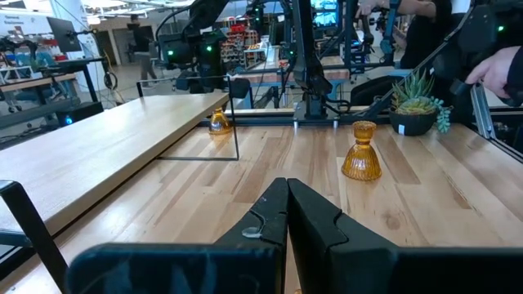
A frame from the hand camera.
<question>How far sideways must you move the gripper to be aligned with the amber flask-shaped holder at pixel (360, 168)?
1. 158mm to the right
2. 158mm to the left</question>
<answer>1. 158mm to the right</answer>
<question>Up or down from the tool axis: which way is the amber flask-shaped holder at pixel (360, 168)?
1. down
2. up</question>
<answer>1. down</answer>
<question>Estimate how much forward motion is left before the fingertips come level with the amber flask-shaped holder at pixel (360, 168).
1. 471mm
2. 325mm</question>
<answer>2. 325mm</answer>
